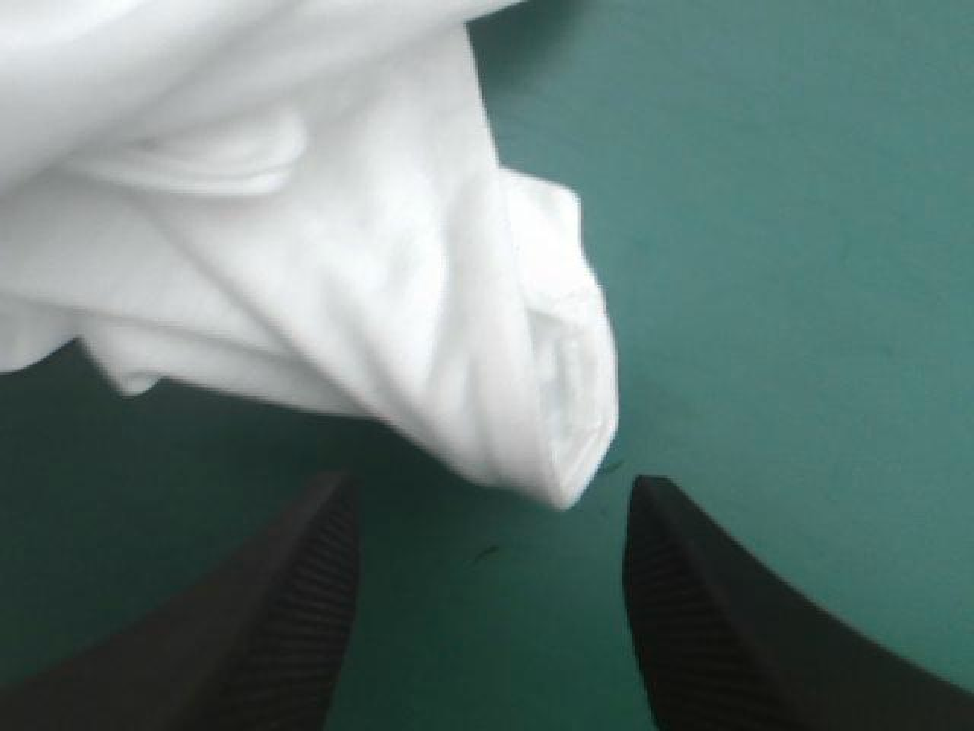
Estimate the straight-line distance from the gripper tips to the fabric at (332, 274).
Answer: I'd put it at 5.8 centimeters.
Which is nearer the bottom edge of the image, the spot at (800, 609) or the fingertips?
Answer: The spot at (800, 609) is closer to the bottom edge than the fingertips.
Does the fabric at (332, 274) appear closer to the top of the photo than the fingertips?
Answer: Yes.
